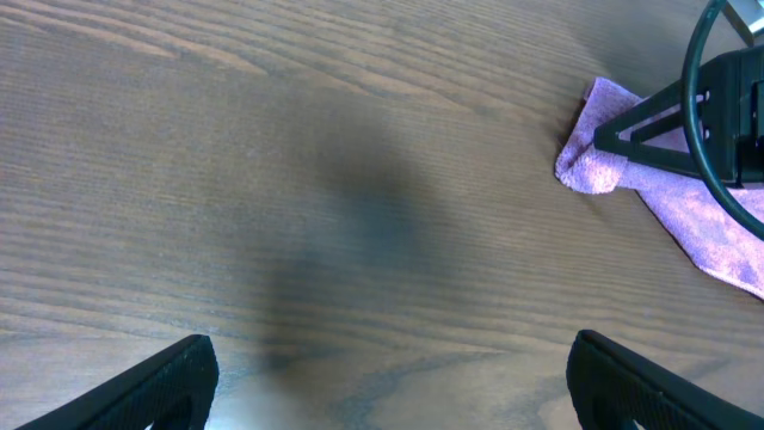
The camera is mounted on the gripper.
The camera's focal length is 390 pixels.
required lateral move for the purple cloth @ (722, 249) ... Right.
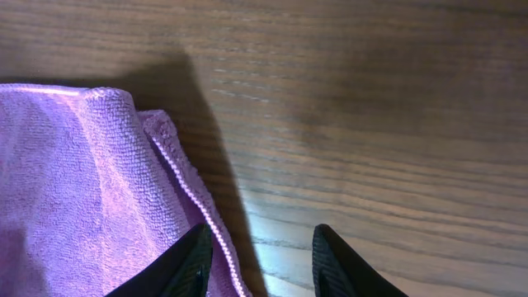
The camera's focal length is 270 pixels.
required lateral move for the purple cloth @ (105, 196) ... Left.
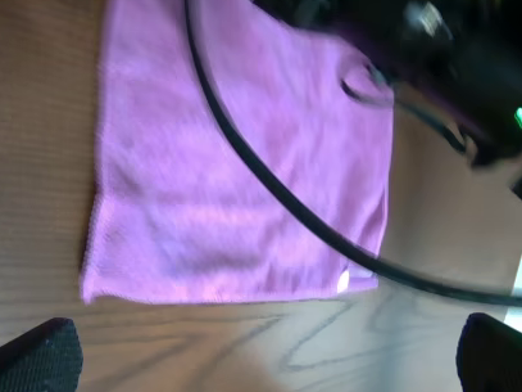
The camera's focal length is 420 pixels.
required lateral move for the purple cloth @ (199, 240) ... Left.
